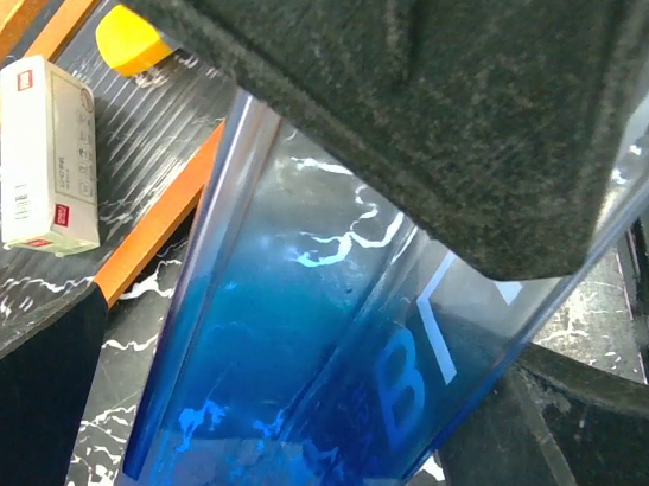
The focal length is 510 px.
(1) Estimate how far from the lens pixel (613, 185) is. Report lengths in inches. No need to be exact.
Solution: Roughly 3 inches from the viewpoint.
(2) distance pixel (88, 253) and pixel (503, 464)
Report lengths in inches. No need to be exact.
Solution: Approximately 13 inches.
(3) What is the Euclidean distance between pixel (492, 465) and pixel (530, 37) (inches)? No need to be exact.
Solution: Somewhere around 3 inches.
(4) Please tell me the depth of pixel (492, 465) as seen from the camera. Report lengths in inches. No need to be exact.
Solution: 4 inches, roughly.
(5) distance from camera to pixel (503, 464) (inches)? No need to be exact.
Solution: 4 inches, roughly.
(6) How far does pixel (280, 78) sit from pixel (613, 185) (inches)? No need to be exact.
Solution: roughly 2 inches
